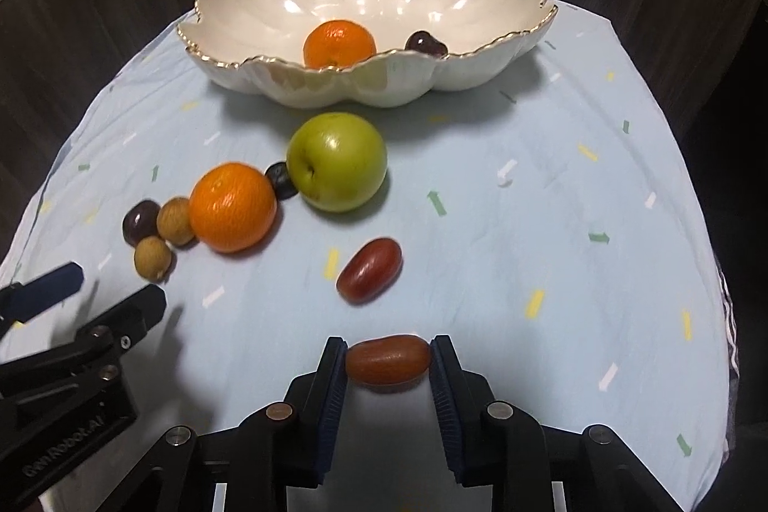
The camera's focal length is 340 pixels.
Prompt: How much jaw opening does the red oblong fruit at [374, 266] require? Measure in cm. Leave out the unit.
Response: 1.9

Prompt: Check the length of the red oblong fruit at [374, 266]. Measure in cm. Leave out the unit.
Response: 3.2

Prompt: I'm curious how wide the green apple is. Measure in cm. Leave out the unit.
Response: 4.6

Prompt: the dark cherry at [421, 40] vs the green apple, which is further away
Response: dark cherry

